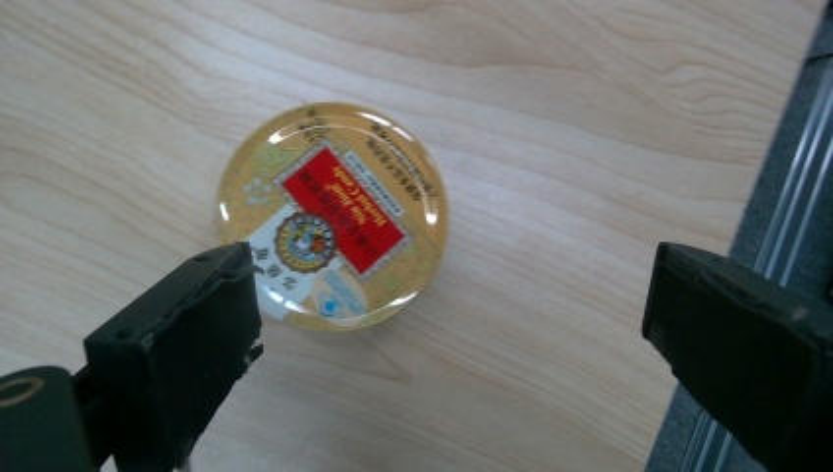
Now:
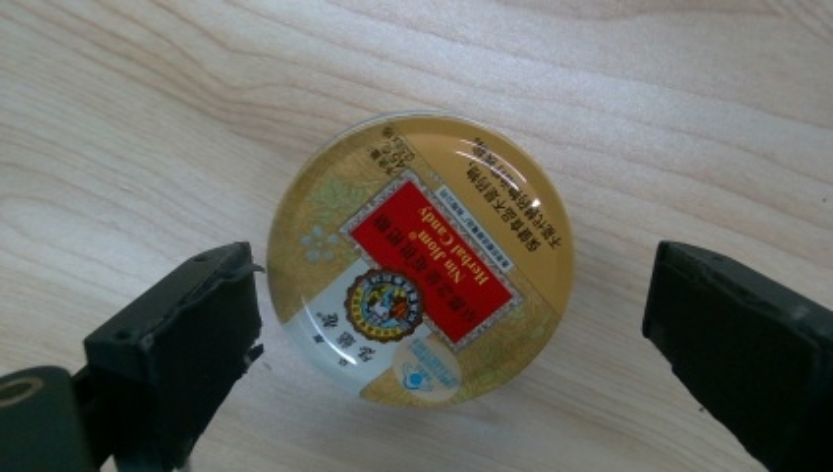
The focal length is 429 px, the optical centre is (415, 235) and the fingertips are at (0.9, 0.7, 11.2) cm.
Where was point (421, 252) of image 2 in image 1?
[334, 200]
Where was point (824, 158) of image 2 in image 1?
[632, 163]
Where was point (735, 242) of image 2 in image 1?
[582, 224]
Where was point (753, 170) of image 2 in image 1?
[587, 170]
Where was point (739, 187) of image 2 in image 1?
[578, 182]
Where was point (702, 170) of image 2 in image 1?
[550, 169]
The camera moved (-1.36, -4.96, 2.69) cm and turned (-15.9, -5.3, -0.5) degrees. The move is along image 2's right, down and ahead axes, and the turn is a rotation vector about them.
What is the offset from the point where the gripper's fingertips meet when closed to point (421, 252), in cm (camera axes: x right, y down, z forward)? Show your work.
In image 1: (334, 200)
Lens distortion: small
Without the rotation = (334, 200) rotated by (15.9, 5.3, 0.5) degrees = (372, 75)
Parallax in y = 75 - 252 = -177 px
Pixels from centre = 75 - 235 = -160 px
Depth = (focal length · move down - pixels from centre · move ahead) / parallax = (429 · (-4.96) - (-160) · 2.69) / (-177) = (-2127.84 - (-430.4)) / (-177) = -1697.44 / (-177) = 9.6 cm
Right of the camera = (x - centre x) · depth / focal length = (421 - 415) · 9.6 / 429 = 0.1 cm
Down from the camera = (y - centre y) · depth / focal length = (252 - 235) · 9.6 / 429 = 0.4 cm
Offset = (right, down, depth) - fingertips = (0.1, 0.4, 9.6) - (0.9, 0.7, 11.2) = (-0.8, -0.3, -1.6) cm
Between the fingers? yes
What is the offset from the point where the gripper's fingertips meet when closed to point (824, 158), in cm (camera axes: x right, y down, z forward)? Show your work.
In image 1: (632, 163)
Lens distortion: small
Without the rotation = (632, 163) rotated by (15.9, 5.3, 0.5) degrees = (710, 25)
Parallax in y = 25 - 158 = -133 px
Pixels from centre = 25 - 235 = -210 px
Depth = (focal length · move down - pixels from centre · move ahead) / parallax = (429 · (-4.96) - (-210) · 2.69) / (-133) = (-2127.84 - (-564.9)) / (-133) = -1562.94 / (-133) = 11.8 cm
Right of the camera = (x - centre x) · depth / focal length = (824 - 415) · 11.8 / 429 = 11.2 cm
Down from the camera = (y - centre y) · depth / focal length = (158 - 235) · 11.8 / 429 = -2.1 cm
Offset = (right, down, depth) - fingertips = (11.2, -2.1, 11.8) - (0.9, 0.7, 11.2) = (10.3, -2.8, 0.6) cm
Between the fingers? no
